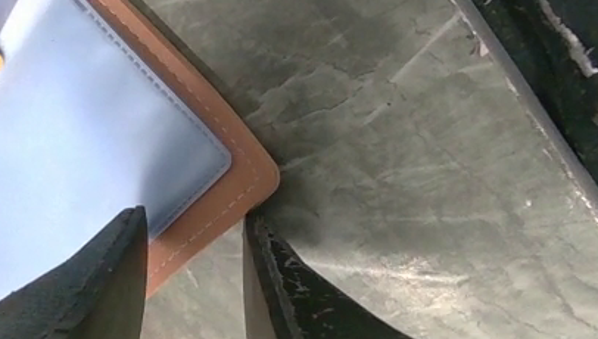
Taking point (500, 37) as the closer one, how much farther is point (25, 280)? A rough figure will do. ~5 cm
For this photo, is point (49, 257) or point (427, 143) closer to the camera? point (427, 143)
Estimate how far from the lens point (262, 207) is. A rough figure will do. ~15 cm
